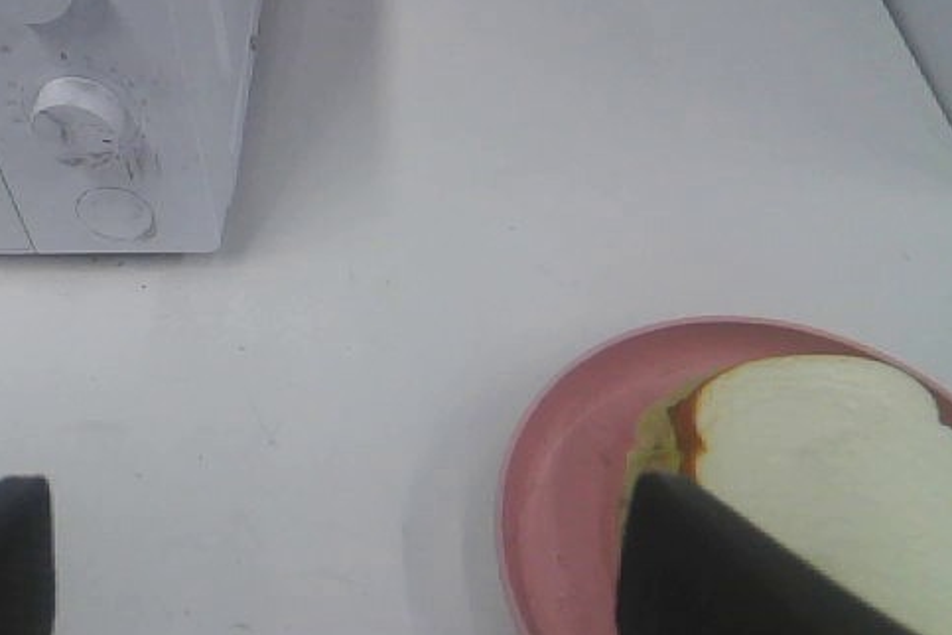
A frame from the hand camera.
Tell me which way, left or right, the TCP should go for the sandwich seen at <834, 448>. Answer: right
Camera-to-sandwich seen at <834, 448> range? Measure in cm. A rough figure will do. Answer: 36
